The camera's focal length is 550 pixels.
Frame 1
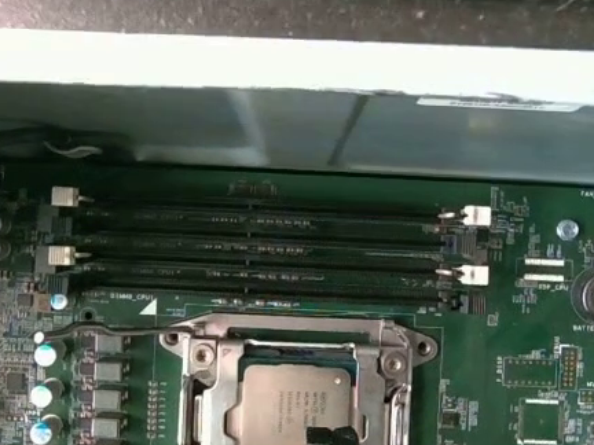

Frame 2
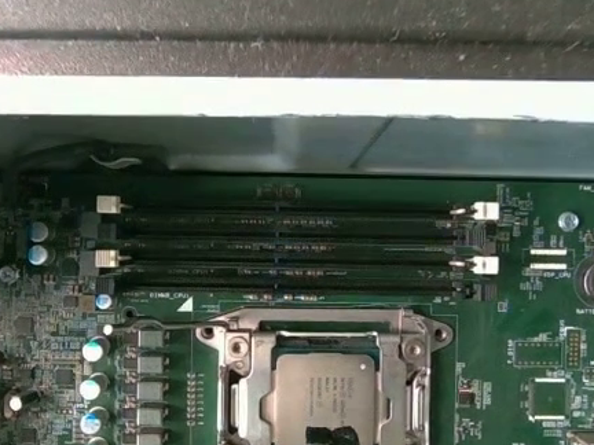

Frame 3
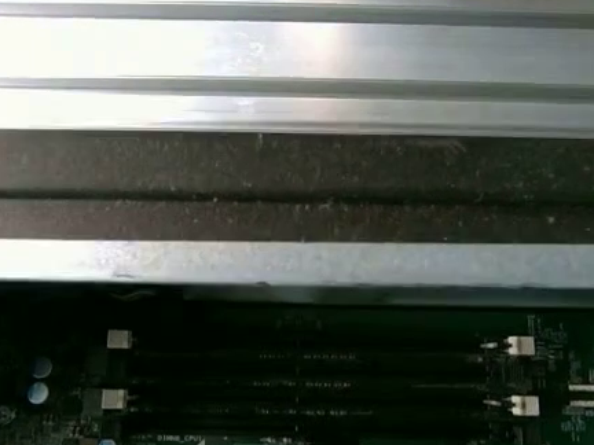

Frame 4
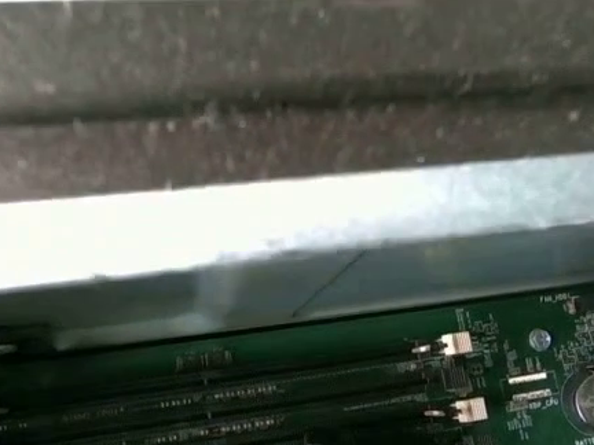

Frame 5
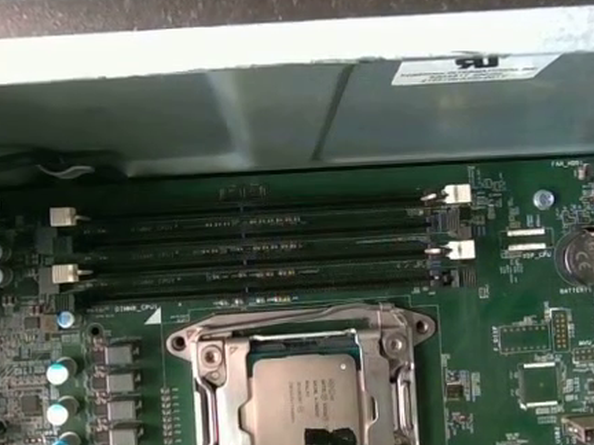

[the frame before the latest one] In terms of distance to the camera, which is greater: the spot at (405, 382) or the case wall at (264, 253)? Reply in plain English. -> It's the spot at (405, 382).
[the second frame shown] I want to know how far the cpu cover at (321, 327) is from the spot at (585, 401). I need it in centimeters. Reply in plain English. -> Estimated: 11.3 cm.
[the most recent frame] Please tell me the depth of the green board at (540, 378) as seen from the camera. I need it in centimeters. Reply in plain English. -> 21.2 cm or so.
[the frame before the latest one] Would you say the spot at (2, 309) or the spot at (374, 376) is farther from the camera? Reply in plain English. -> The spot at (374, 376) is more distant.
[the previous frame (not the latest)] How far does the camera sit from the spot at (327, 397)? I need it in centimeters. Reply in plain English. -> I'd estimate 17.5 cm.
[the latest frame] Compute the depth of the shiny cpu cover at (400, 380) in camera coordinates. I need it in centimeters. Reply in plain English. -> About 20.4 cm.
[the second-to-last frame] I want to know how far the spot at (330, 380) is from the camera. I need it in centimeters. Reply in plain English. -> Roughly 17.7 cm from the viewpoint.
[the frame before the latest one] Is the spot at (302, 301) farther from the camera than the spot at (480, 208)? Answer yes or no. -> Yes.
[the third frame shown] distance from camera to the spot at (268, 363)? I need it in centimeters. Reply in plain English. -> About 20.4 cm from the camera.
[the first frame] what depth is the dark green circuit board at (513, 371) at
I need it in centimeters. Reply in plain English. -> 20.3 cm from the camera.
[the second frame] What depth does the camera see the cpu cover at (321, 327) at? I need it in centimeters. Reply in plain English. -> The cpu cover at (321, 327) sits about 21.7 cm away.
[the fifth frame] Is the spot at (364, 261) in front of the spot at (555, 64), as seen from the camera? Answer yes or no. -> No.
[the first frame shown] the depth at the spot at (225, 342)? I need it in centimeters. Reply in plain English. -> The depth is 19.4 cm.
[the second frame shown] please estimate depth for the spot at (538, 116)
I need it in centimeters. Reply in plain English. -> About 7.3 cm from the camera.
